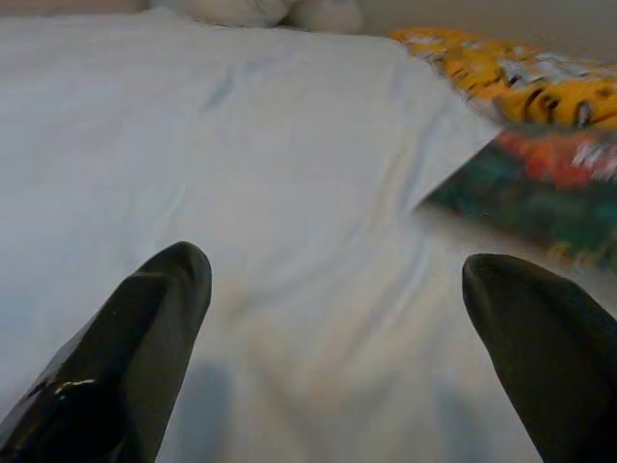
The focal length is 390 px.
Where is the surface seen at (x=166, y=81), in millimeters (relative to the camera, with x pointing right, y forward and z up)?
(-145, 393, 151)

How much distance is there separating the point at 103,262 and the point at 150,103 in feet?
0.683

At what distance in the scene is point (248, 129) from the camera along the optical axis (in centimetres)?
29.6

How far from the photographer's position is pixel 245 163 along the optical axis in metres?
0.245

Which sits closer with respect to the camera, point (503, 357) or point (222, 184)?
point (503, 357)

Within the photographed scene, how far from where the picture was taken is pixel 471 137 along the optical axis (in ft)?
1.065

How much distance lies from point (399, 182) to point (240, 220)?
0.346 feet

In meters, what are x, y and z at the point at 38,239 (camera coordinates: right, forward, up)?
(-0.117, 0.167, -0.004)

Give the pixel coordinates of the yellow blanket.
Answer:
(524, 81)

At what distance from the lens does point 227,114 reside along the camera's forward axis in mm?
322

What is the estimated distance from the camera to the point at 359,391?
0.131 meters

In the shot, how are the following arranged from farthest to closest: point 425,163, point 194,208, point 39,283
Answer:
point 425,163 > point 194,208 > point 39,283

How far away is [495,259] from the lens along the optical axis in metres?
0.093

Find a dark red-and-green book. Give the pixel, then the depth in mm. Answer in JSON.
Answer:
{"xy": [541, 183], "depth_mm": 226}

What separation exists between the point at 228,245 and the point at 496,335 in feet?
0.390

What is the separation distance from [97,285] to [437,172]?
20.8cm

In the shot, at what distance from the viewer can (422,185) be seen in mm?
241

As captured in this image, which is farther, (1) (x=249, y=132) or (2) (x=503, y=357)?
(1) (x=249, y=132)

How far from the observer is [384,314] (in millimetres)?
153
